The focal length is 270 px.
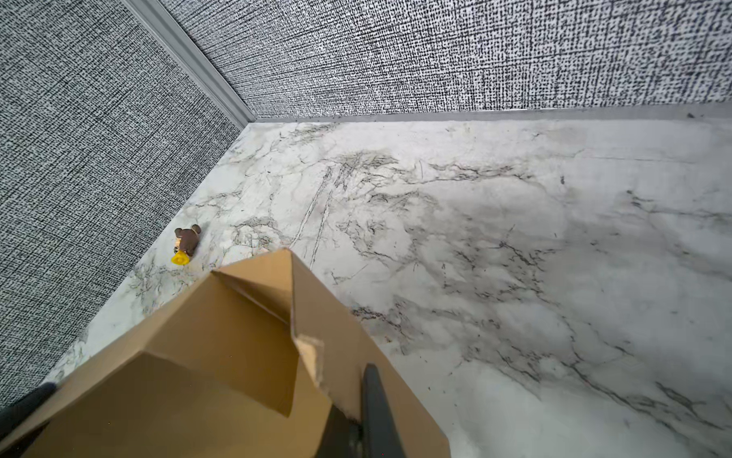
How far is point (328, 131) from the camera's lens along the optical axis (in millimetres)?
431

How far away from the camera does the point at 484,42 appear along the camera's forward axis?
27.8 centimetres

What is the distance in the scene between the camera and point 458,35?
0.937 feet

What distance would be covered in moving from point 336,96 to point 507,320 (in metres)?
0.401

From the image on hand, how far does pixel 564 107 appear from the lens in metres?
0.282

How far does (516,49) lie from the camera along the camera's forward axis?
268 mm

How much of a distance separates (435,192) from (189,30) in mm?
568

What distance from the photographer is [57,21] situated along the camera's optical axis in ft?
1.378

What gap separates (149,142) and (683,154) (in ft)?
2.468

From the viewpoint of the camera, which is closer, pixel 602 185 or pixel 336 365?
pixel 336 365

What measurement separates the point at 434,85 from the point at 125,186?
1.942ft

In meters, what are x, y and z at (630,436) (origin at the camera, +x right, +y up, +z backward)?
(0.136, -0.100, -0.143)

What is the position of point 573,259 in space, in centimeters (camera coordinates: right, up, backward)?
(14.6, -2.0, -19.4)

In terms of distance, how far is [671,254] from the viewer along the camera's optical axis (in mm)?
172

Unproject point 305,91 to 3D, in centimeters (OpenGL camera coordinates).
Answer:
(-11.0, 23.1, -48.5)

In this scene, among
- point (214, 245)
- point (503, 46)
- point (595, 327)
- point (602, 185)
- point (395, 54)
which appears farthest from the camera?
point (214, 245)

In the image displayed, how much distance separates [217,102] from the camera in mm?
611

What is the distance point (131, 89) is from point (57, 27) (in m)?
0.111

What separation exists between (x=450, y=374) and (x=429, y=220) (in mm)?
125

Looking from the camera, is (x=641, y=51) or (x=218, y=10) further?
(x=218, y=10)

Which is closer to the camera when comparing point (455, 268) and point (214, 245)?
point (455, 268)

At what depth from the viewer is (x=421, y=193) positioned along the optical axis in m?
0.286

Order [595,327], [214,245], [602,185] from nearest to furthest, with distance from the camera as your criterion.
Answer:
[595,327]
[602,185]
[214,245]
